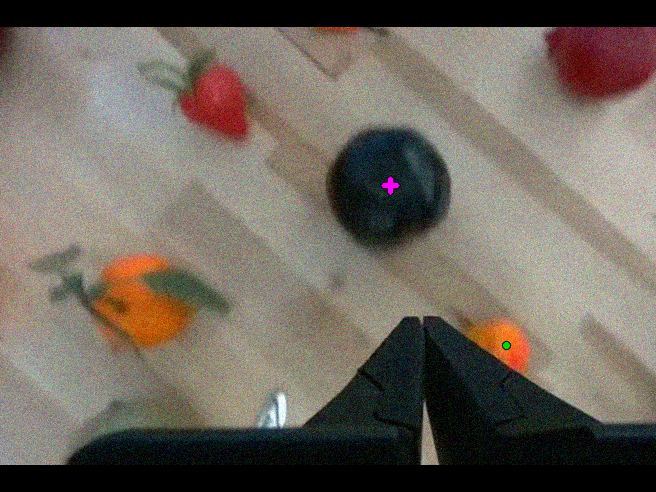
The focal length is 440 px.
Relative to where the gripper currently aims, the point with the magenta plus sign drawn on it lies 0.4 inches left and 0.9 inches up.
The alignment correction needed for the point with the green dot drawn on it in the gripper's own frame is 1.8 inches right and 2.1 inches down.
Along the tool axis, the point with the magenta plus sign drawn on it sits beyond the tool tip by 3.4 inches.
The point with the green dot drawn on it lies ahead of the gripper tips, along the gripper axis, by 3.4 inches.
